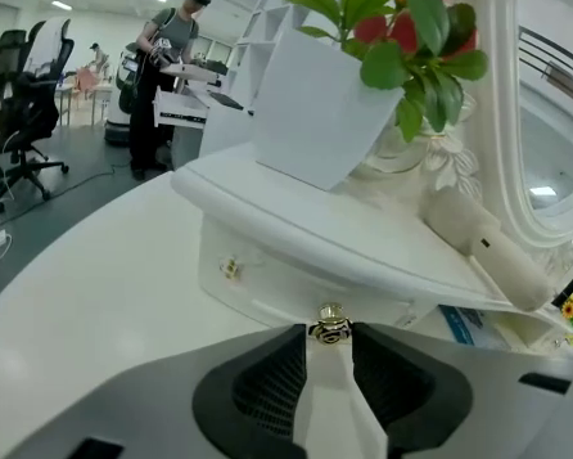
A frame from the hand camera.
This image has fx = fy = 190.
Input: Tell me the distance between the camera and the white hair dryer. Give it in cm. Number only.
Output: 9.1
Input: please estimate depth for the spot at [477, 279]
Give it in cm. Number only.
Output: 9.0
